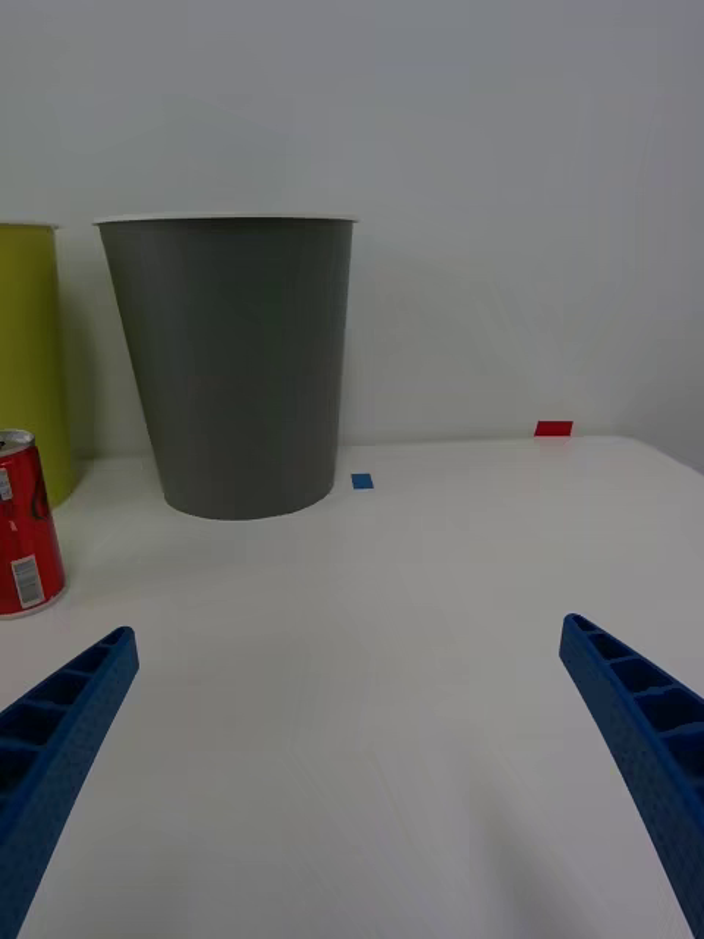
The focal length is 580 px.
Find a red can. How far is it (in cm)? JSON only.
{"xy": [27, 527], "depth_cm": 33.2}
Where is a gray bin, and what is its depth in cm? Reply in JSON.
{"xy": [232, 367], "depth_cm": 41.6}
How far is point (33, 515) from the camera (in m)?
0.34
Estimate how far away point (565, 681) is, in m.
0.30
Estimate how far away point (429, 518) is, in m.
0.47
